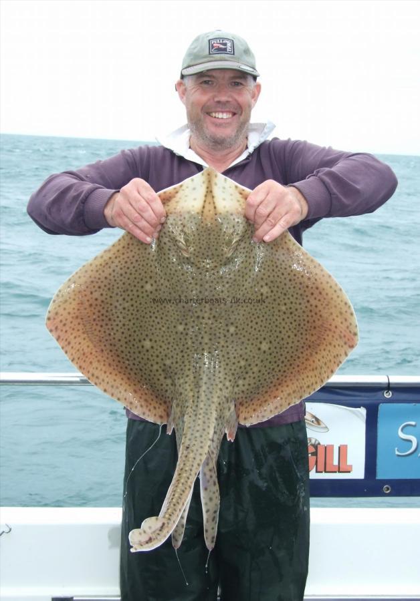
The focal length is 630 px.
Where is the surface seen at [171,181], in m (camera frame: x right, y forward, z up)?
(-0.16, 2.68, 0.50)

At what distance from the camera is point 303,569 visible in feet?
8.42

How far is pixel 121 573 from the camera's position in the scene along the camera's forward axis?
105 inches

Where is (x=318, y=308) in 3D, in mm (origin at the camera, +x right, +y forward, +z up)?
(346, 2016, -27)

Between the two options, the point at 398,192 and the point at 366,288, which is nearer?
the point at 366,288

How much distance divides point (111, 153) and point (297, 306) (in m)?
68.1

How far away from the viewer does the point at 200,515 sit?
2.50 meters

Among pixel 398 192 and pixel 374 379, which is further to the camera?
pixel 398 192

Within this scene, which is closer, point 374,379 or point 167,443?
point 167,443

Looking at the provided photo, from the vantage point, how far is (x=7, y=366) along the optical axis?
9.89 meters

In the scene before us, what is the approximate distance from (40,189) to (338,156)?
120cm

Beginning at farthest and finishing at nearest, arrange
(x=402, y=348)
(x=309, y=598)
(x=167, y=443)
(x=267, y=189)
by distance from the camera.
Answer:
(x=402, y=348) → (x=309, y=598) → (x=167, y=443) → (x=267, y=189)

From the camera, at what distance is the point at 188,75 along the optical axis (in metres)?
2.64

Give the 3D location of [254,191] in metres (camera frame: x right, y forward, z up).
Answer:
(0.14, 1.95, 0.34)

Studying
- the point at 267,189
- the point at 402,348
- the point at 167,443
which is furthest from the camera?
the point at 402,348

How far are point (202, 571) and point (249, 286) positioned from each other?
1.29 meters

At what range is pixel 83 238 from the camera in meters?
20.9

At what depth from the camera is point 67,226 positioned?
239 cm

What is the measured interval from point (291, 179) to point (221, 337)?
101 cm

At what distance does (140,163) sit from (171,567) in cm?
168

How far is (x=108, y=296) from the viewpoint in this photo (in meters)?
2.05

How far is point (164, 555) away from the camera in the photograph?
253 cm

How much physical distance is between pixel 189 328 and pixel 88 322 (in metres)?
0.33
